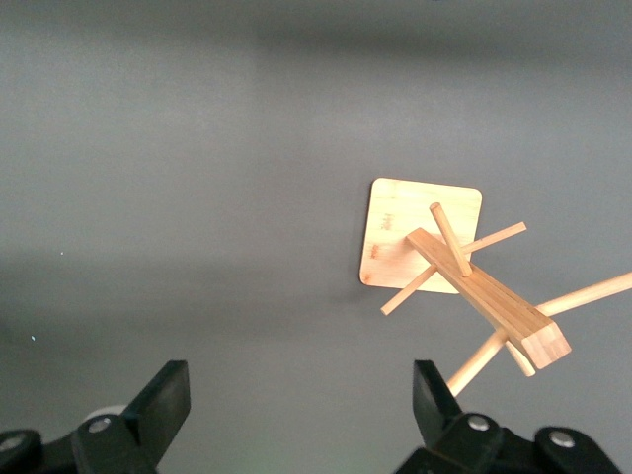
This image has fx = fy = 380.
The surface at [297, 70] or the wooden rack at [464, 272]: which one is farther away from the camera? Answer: The surface at [297, 70].
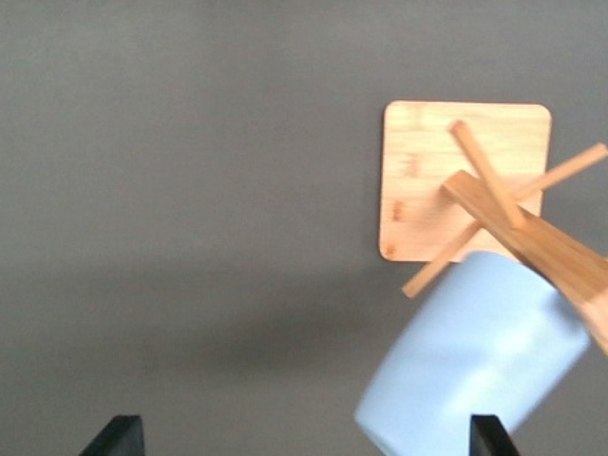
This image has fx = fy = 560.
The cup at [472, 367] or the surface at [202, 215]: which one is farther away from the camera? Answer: The surface at [202, 215].
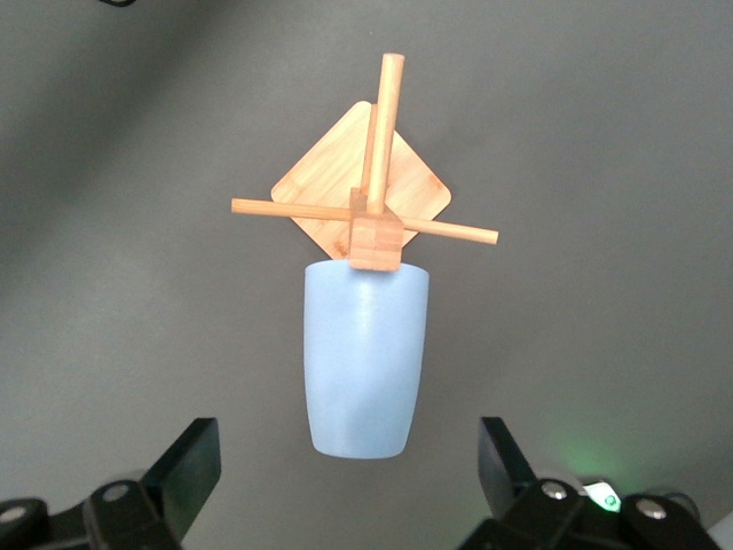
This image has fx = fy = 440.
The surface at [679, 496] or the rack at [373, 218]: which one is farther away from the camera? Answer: The surface at [679, 496].
